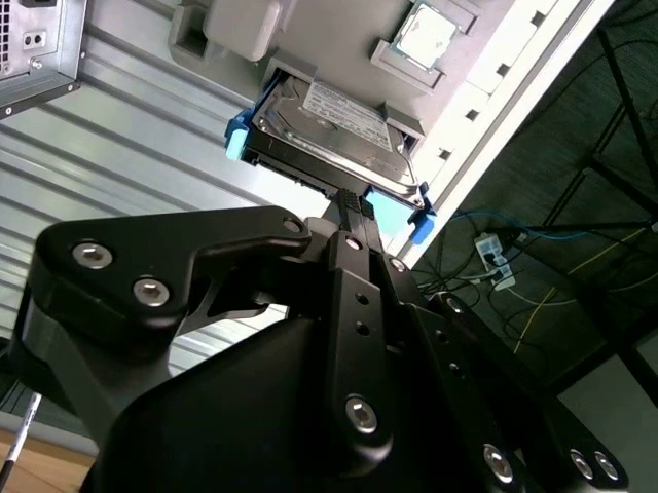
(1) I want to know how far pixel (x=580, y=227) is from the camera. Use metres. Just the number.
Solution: 1.073
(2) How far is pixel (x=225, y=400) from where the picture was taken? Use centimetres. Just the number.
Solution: 6.4
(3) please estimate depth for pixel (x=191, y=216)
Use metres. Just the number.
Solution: 0.096
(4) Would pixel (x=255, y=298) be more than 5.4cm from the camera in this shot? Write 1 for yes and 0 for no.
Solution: 1
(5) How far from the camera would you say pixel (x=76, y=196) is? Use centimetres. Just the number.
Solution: 40.0
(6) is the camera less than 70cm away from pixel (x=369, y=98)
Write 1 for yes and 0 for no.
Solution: 1
